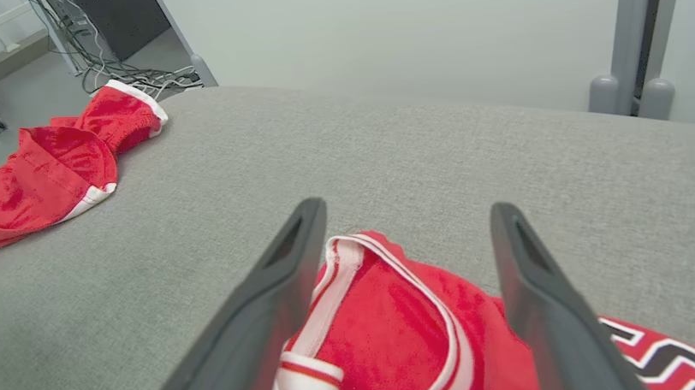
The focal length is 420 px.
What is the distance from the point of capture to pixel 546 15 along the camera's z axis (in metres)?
0.551

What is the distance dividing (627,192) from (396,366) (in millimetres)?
194

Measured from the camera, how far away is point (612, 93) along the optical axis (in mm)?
565

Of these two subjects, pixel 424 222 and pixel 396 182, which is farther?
pixel 396 182

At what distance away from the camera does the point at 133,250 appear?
38.1 cm

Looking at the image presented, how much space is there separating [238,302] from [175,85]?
1.756 m

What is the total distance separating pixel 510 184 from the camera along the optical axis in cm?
29.6

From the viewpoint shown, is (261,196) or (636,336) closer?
(636,336)

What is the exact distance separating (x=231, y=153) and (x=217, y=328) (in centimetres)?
39.8

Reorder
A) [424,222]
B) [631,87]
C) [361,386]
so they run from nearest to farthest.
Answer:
[361,386] → [424,222] → [631,87]

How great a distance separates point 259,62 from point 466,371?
0.945 metres

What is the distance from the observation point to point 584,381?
0.199ft

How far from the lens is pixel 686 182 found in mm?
250

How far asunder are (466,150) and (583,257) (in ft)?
0.462

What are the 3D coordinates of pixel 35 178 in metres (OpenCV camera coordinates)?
(-0.306, -0.017, 0.454)

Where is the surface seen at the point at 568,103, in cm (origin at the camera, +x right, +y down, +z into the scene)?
(35.0, -14.7, 62.0)

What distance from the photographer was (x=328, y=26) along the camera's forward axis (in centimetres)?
80.2

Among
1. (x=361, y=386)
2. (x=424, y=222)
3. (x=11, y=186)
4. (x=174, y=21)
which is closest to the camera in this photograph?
(x=361, y=386)

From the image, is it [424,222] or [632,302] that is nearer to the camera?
[632,302]

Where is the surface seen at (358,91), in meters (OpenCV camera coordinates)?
(0.023, -0.217, 0.880)

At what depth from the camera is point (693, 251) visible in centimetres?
21.2

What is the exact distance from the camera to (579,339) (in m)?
0.066

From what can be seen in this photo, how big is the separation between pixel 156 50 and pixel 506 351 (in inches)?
89.65
